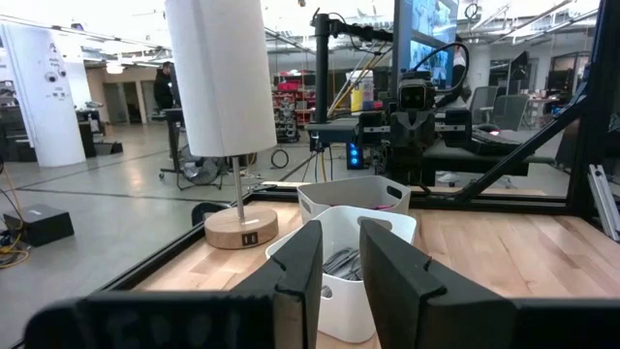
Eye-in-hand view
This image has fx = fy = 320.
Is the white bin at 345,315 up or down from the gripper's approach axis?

down

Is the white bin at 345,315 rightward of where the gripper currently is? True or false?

true

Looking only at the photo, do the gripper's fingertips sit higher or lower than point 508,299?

higher

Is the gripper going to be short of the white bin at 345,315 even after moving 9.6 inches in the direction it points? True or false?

false

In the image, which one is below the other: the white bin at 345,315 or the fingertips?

the white bin at 345,315

